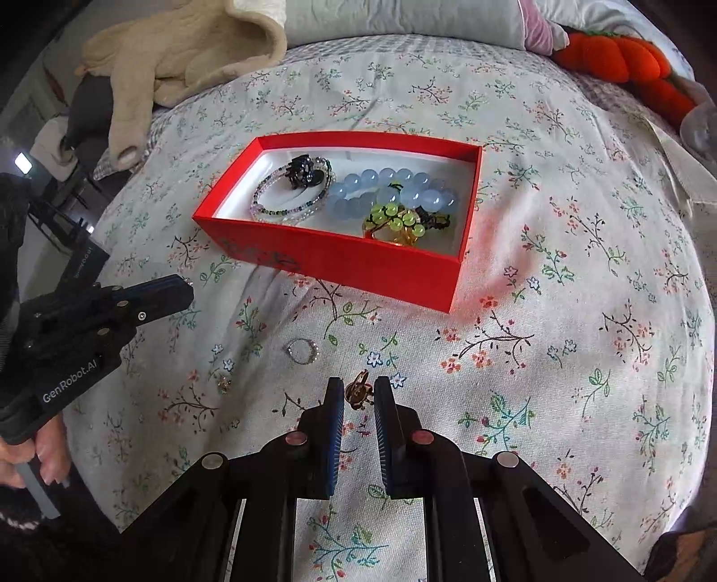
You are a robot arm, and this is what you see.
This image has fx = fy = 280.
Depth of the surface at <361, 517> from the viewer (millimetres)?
117 mm from the camera.

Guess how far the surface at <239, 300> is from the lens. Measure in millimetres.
Roughly 199 mm.

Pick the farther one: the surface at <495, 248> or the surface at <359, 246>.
The farther one is the surface at <495, 248>.

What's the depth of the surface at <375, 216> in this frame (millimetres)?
The surface at <375, 216> sits about 120 mm away.

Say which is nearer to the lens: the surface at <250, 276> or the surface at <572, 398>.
The surface at <572, 398> is nearer the lens.

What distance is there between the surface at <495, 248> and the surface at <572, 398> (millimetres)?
It's about 109 mm.

